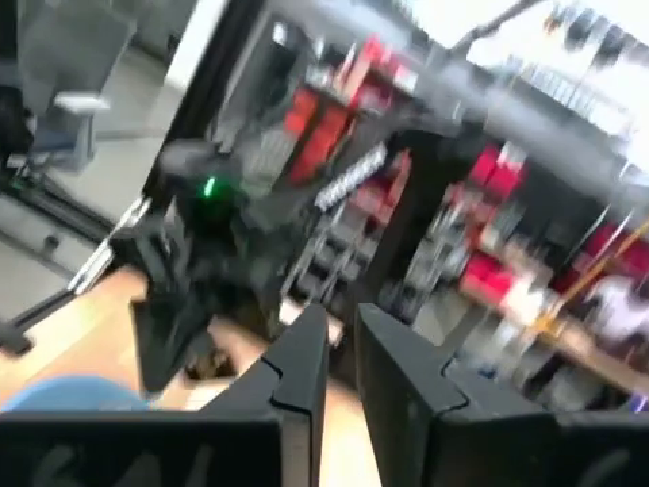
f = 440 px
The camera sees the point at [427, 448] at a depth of 2.4 in.
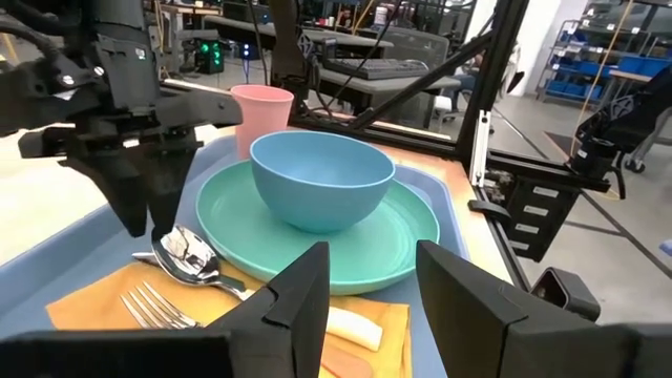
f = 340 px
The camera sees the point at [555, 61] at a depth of 206.5 in.
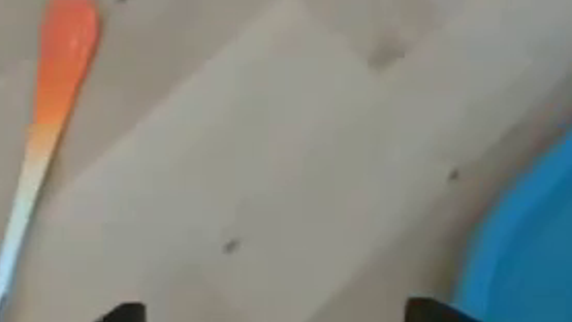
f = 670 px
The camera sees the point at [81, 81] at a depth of 9.5 in.
